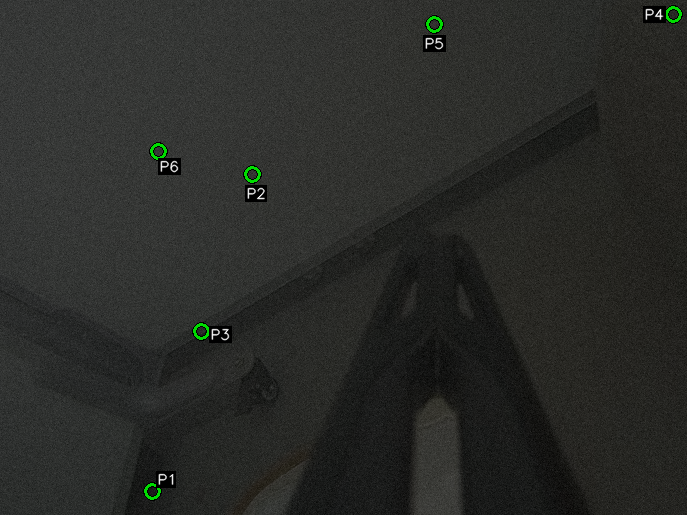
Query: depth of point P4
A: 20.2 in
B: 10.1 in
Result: B
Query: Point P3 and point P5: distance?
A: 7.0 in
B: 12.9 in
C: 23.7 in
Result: C
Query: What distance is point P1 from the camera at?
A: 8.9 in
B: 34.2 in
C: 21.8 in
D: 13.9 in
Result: B
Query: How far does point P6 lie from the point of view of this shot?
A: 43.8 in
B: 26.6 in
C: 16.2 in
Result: B
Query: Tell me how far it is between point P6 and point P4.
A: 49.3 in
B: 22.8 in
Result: B
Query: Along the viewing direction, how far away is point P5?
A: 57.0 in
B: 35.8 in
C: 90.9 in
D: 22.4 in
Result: D
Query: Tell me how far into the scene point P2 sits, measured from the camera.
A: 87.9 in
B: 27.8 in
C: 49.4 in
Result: B
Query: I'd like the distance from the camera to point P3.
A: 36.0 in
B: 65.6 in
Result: A
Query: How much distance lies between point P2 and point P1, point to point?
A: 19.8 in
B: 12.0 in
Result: A
